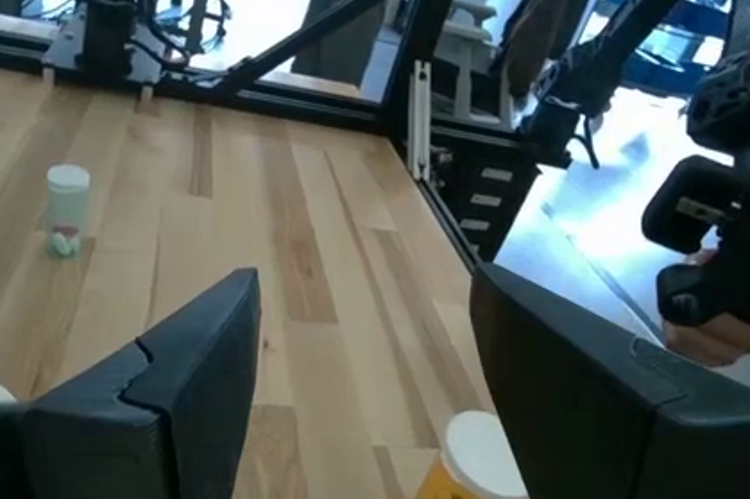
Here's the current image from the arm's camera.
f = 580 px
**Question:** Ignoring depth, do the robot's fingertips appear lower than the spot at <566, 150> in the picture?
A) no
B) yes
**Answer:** B) yes

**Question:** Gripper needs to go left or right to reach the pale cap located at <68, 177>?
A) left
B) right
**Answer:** A) left

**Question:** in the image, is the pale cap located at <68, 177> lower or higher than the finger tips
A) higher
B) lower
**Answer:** A) higher

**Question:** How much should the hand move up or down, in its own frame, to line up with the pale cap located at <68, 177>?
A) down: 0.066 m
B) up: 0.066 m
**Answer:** A) down: 0.066 m

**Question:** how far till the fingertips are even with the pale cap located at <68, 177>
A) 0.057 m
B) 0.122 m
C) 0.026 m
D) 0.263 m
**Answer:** D) 0.263 m

